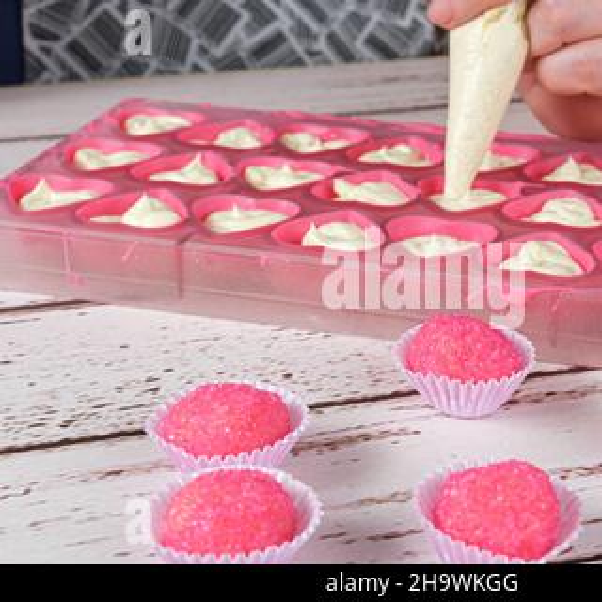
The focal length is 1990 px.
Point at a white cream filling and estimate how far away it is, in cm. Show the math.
Pixel: (143, 215)
Edges: (93, 219), (177, 213)
Size in pixels = sqrt((177 - 93)^2 + (219 - 213)^2) = 84 px
Real size ≈ 2.5 cm
Distance from the camera = focal length * real size / size in pixels = 1990 * 2.5 / 84 = 59.2 cm
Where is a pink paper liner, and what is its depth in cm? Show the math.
Pixel: (254, 557)
Edges: (153, 531), (322, 516)
Size in pixels = sqrt((322 - 153)^2 + (531 - 516)^2) = 170 px
Real size ≈ 4.0 cm
Distance from the camera = focal length * real size / size in pixels = 1990 * 4.0 / 170 = 46.8 cm
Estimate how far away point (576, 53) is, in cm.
67.9
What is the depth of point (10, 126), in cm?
74.1
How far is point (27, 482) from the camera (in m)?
0.489
